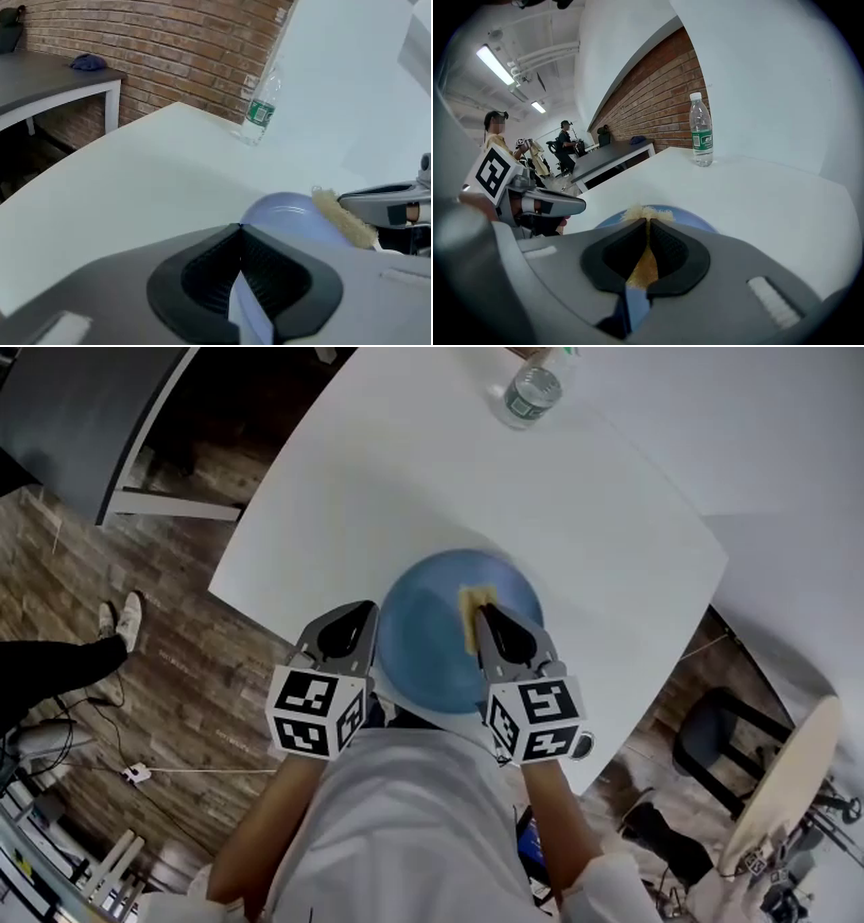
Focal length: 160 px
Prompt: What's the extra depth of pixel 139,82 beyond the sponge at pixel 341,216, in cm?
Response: 54.4 centimeters.

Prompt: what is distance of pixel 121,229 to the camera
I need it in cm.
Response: 16.8 centimeters.

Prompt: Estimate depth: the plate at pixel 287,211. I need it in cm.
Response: 24.4 centimeters.

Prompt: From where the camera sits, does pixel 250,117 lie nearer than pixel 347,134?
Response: Yep.

